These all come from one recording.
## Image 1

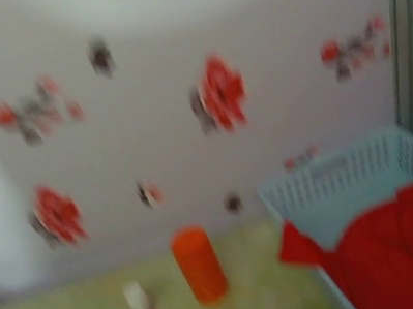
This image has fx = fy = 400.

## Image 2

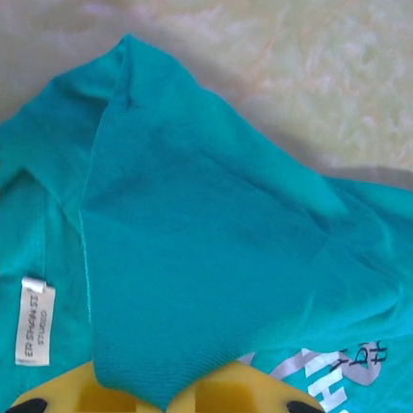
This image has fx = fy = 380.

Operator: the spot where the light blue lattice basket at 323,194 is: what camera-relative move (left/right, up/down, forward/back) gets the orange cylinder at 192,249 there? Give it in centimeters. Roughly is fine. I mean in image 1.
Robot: Right: 20cm, up: 7cm, forward: 14cm.
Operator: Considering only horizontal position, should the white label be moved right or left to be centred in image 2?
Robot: Right.
